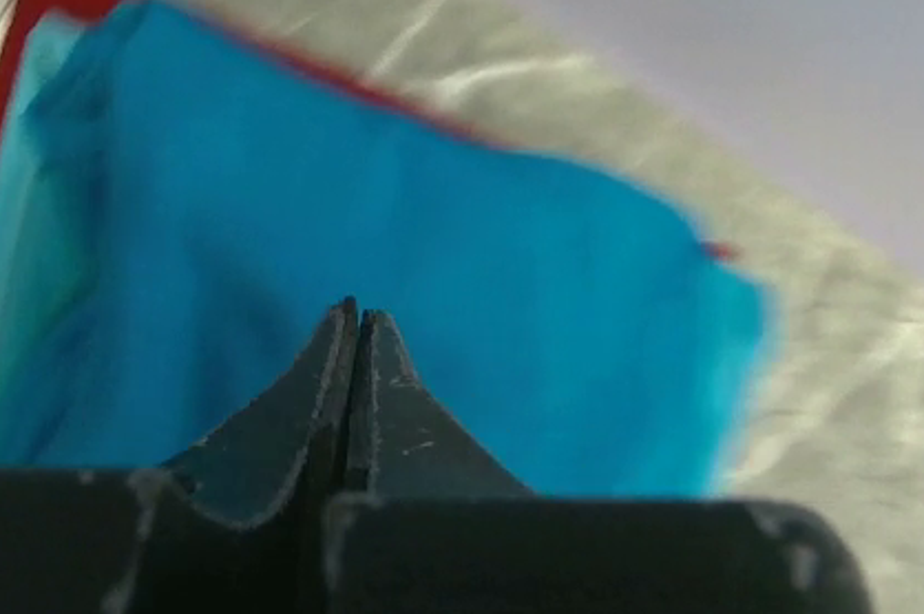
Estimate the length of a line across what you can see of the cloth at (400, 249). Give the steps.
Real span ≈ 22.2 cm
Opposite edges: (12, 229), (725, 266)
Apparent span = √((725 - 12)² + (266 - 229)²) = 714 px
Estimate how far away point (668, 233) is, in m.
0.29
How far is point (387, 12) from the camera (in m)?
0.32
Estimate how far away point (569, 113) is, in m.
0.36
